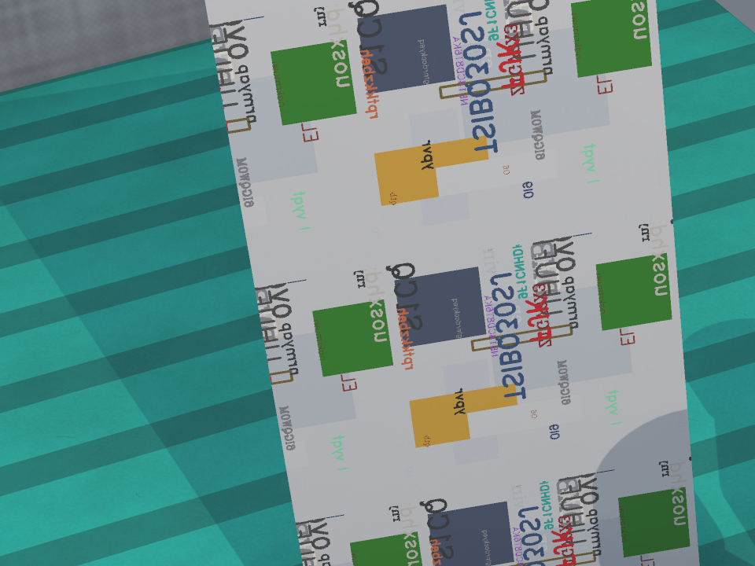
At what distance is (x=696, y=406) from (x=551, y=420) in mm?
121

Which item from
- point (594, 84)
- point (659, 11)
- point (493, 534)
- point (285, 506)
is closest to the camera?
point (594, 84)

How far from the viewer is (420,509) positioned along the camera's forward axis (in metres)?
0.59

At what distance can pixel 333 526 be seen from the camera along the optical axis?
0.59 m

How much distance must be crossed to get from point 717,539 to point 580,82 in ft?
0.50

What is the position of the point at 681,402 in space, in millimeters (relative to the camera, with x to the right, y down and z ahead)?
(69, 27, 588)

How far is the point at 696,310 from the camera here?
0.74 metres

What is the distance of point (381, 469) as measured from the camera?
1.930 feet

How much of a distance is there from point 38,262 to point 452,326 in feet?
0.90

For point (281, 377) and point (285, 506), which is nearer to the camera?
point (281, 377)

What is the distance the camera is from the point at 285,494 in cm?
68.7

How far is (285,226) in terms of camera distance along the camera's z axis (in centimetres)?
55.5

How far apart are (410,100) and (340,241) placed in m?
0.04

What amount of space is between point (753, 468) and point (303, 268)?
0.17 m

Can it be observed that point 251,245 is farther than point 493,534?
No

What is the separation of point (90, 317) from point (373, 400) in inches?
8.65

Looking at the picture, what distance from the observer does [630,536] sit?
1.986 feet

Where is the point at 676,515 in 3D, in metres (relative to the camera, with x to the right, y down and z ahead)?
(0.070, 0.054, 0.604)

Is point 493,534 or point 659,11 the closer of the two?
point 493,534

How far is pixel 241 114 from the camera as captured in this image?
1.773 feet

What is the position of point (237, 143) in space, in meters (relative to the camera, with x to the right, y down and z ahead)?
(-0.029, -0.029, 0.544)

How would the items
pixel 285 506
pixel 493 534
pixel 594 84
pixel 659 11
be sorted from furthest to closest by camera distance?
pixel 659 11
pixel 285 506
pixel 493 534
pixel 594 84

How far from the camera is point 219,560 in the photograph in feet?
2.18
